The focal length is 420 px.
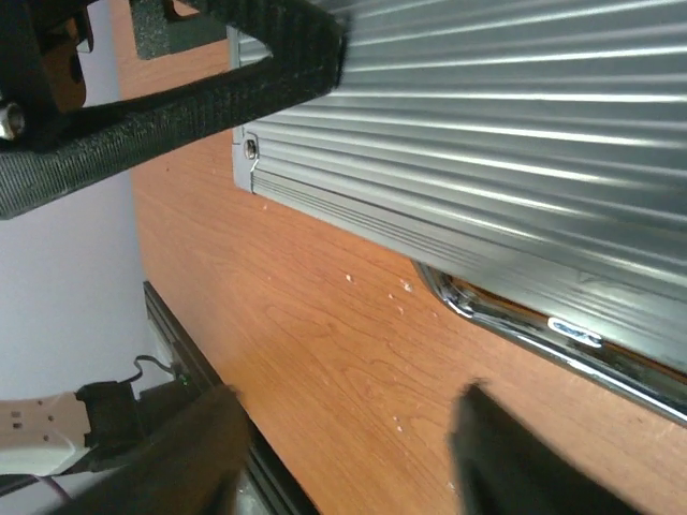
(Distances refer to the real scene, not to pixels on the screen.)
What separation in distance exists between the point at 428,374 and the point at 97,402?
407mm

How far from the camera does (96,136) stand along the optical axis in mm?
82

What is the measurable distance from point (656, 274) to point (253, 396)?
0.351 meters

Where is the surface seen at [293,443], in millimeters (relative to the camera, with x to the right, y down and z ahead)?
(-37, 137, 308)

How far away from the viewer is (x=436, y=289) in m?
0.148

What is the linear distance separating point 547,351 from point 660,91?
0.292 feet

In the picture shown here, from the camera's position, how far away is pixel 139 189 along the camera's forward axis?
62.1 cm

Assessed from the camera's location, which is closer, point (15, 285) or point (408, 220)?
point (408, 220)

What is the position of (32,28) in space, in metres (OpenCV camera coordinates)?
(-0.057, -0.042, 0.076)

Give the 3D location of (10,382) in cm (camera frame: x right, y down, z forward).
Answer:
(-54.1, 20.4, 67.4)

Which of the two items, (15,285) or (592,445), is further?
(15,285)

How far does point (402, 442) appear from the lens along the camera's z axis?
0.201 m

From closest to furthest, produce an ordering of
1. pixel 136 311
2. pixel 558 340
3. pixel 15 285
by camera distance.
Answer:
pixel 558 340 → pixel 15 285 → pixel 136 311

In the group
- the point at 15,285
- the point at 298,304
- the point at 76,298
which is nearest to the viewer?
the point at 298,304

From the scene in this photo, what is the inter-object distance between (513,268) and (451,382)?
11.3cm

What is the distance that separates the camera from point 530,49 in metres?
0.058

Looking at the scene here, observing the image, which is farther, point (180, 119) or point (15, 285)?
point (15, 285)

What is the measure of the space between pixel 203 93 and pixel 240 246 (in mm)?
246

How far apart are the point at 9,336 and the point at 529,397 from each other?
2.573 ft

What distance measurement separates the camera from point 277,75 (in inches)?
3.44

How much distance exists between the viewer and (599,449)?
4.84 inches

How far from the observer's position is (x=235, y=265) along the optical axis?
0.341 metres

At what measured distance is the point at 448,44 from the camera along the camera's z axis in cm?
6.9
